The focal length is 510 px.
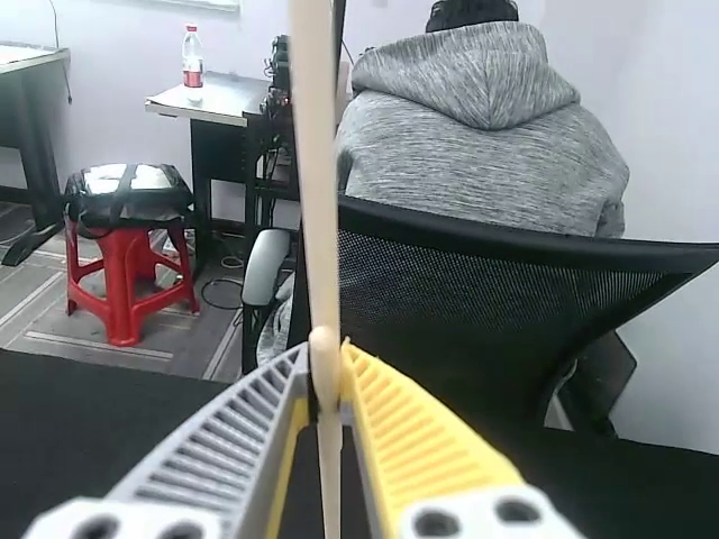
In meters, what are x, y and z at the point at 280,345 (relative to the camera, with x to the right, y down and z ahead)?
(-0.107, 0.129, 0.811)

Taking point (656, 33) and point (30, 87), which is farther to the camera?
point (30, 87)

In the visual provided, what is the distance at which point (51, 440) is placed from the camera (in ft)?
1.53

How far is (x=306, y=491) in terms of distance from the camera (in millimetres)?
460

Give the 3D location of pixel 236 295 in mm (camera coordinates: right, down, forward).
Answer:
(-409, 117, 1871)

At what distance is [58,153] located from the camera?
2057mm

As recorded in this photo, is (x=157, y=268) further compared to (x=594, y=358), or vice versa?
(x=157, y=268)

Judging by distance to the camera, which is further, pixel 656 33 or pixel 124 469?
pixel 656 33

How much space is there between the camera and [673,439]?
3.818ft

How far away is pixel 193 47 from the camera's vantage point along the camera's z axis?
1.57 meters

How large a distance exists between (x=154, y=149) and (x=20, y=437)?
176.3 cm

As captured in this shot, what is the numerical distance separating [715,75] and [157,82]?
68.92 inches

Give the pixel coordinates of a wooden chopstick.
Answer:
(312, 168)

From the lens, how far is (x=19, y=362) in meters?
0.54

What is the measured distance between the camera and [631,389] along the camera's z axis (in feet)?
4.32

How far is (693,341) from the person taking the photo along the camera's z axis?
1.14 m

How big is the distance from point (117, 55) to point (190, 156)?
17.03 inches

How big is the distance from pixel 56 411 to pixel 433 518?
523 millimetres
